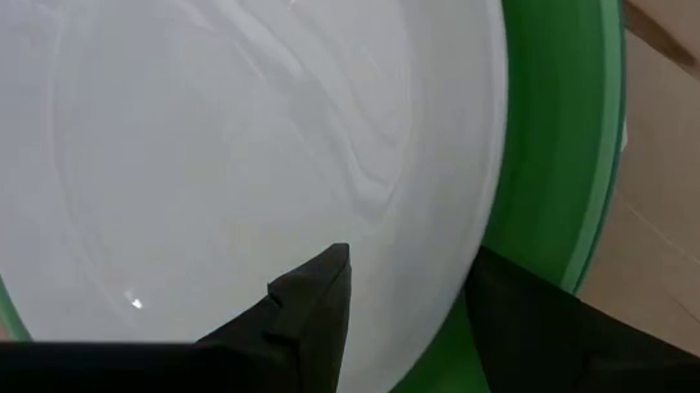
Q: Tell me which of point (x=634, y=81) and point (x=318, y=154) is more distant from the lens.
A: point (x=318, y=154)
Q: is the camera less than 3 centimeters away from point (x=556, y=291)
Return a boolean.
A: false
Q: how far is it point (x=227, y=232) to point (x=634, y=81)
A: 14.5 centimeters
